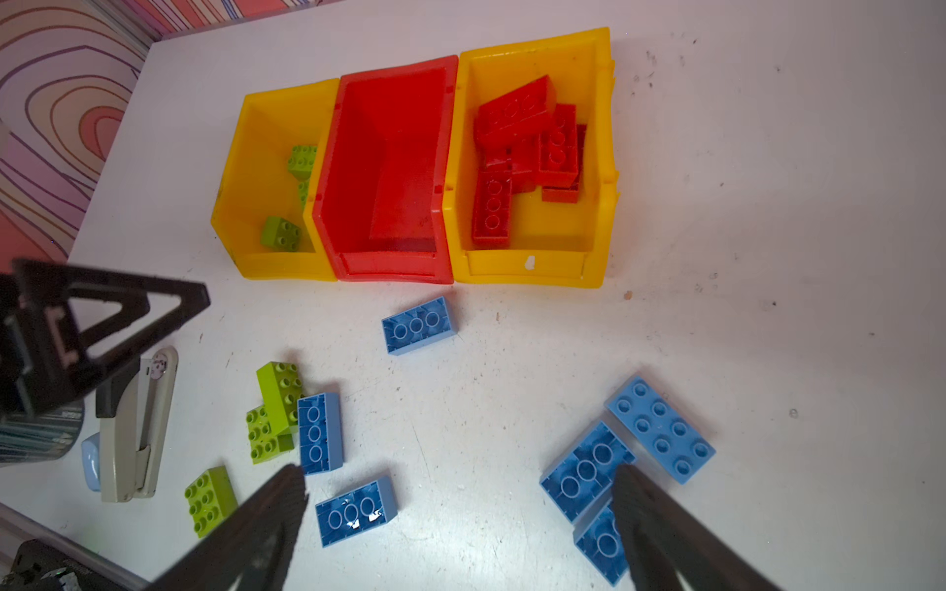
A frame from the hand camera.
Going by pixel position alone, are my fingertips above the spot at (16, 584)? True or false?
true
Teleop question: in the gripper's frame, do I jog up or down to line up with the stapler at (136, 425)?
down
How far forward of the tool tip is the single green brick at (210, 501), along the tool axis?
~14.2 centimetres
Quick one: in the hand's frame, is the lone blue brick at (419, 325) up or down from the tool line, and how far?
down 7.7 centimetres
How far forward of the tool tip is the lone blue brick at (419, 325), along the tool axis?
~20.3 centimetres
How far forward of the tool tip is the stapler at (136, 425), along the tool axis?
~20.5 centimetres
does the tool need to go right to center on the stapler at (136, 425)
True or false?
false
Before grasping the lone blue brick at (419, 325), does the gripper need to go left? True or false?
true
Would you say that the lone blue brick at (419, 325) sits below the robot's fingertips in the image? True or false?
false
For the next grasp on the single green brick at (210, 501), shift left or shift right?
left
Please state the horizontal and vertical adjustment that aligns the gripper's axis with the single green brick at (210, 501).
left 23.3 centimetres; down 22.4 centimetres
